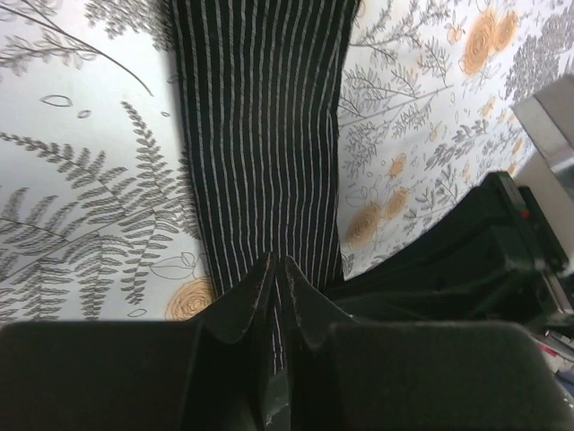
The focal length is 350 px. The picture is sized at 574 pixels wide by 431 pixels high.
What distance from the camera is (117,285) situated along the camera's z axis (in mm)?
168

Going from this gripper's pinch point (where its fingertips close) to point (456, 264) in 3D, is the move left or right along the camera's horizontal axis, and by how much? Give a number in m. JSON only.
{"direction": "right", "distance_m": 0.093}

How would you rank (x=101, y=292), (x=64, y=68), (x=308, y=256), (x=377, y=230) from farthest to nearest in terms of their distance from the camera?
(x=377, y=230) → (x=308, y=256) → (x=101, y=292) → (x=64, y=68)

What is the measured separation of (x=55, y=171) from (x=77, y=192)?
0.012 m

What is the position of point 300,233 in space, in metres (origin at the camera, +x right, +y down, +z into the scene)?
(0.013, 0.009, 0.222)

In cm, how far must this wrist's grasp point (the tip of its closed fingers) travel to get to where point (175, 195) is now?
5.9

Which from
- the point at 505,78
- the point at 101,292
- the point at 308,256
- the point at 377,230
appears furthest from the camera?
the point at 505,78

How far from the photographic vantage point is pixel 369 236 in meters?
0.299

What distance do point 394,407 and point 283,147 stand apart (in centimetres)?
16.9

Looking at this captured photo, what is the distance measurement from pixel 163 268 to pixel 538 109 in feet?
0.601

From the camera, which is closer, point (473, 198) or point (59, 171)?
point (59, 171)

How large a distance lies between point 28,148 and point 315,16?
136 mm

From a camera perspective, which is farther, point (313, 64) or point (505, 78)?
point (505, 78)

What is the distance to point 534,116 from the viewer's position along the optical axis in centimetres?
14.1

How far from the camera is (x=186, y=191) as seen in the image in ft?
0.558

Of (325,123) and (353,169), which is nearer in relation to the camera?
(325,123)

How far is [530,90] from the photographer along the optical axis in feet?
1.260

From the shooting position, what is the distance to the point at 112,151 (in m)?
0.141

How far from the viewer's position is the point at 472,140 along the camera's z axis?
1.134 ft

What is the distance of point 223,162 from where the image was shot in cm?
17.2

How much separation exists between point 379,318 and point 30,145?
8.24 inches

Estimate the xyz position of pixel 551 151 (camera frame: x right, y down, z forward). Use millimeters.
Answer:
(102, -25, 131)

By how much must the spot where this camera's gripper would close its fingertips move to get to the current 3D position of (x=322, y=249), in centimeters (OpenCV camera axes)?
(3.0, 0.2, 8.7)

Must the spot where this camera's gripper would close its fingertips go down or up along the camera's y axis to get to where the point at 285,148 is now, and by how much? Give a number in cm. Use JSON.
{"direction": "up", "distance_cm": 5.6}

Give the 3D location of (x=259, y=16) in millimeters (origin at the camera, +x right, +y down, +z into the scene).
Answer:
(-9, -87, 151)

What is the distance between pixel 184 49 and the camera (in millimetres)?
139
